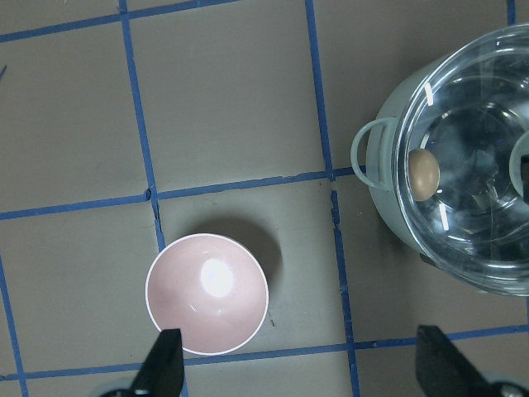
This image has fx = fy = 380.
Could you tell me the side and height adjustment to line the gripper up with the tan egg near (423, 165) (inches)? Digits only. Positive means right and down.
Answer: +6.2, -2.6
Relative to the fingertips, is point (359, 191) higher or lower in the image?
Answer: higher
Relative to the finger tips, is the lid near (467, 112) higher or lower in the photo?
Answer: higher
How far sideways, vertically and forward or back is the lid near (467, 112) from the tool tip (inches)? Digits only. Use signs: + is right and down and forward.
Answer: +8.7, -5.0, +12.0
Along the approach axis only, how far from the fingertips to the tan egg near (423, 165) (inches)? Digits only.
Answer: 10.6
